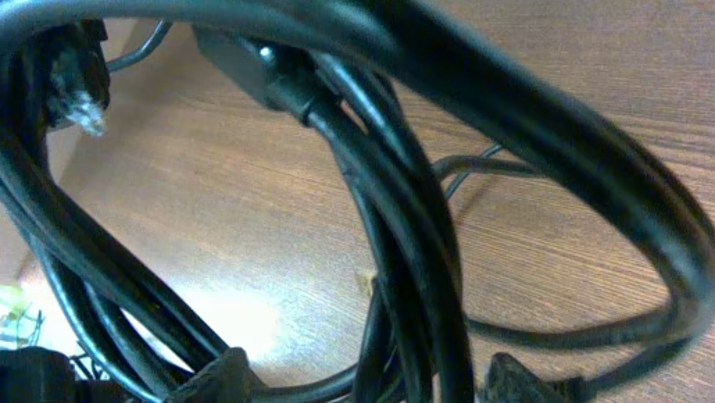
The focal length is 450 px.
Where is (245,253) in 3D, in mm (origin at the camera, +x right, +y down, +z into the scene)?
(-120, 56, 488)

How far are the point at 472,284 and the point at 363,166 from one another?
278mm

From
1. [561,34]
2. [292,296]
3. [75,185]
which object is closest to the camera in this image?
[561,34]

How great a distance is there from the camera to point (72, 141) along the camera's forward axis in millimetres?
870

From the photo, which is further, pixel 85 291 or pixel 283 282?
pixel 283 282

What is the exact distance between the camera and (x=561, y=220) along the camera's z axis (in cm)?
30.7

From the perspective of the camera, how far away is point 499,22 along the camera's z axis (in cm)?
39.2

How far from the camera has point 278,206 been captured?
483 mm

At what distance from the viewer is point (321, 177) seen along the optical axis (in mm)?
458

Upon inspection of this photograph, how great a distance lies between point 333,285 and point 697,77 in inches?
12.27

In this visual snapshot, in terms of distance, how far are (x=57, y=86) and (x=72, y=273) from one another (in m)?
0.049

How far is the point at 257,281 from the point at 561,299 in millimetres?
294

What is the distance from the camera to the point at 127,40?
89.5 centimetres

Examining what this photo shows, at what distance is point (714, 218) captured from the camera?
25.6cm

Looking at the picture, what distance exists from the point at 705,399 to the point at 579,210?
0.416ft

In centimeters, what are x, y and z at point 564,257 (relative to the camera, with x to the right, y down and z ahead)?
(13.9, 3.8, 29.8)

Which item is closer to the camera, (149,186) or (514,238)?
(514,238)

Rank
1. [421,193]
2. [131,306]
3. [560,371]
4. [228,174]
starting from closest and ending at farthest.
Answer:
[421,193]
[131,306]
[560,371]
[228,174]

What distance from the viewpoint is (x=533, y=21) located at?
1.219 ft

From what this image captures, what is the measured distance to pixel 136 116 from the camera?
2.499ft

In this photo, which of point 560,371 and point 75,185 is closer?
point 560,371

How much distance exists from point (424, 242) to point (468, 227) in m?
0.280

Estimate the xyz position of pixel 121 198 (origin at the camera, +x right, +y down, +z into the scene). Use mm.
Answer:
(-361, -5, 700)
